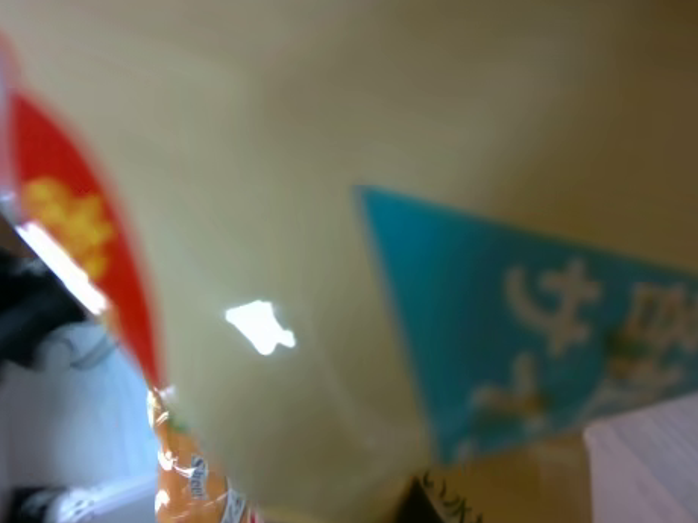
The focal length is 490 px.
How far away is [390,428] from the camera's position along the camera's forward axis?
6.7 centimetres

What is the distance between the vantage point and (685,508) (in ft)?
0.62

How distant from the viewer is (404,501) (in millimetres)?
62

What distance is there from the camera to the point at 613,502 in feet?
0.73

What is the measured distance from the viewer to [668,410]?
19.6cm

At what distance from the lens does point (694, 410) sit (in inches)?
7.25

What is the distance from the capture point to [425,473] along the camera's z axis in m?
0.07

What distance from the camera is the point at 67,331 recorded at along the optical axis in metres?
0.42
